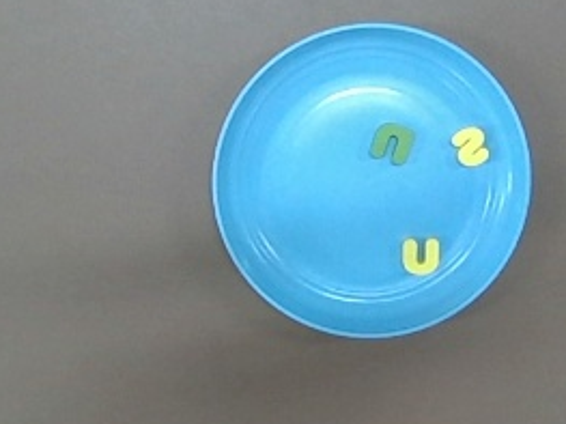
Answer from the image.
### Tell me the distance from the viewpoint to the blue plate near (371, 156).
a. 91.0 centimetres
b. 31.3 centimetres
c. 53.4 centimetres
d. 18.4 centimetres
c.

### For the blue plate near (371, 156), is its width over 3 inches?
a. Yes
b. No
a.

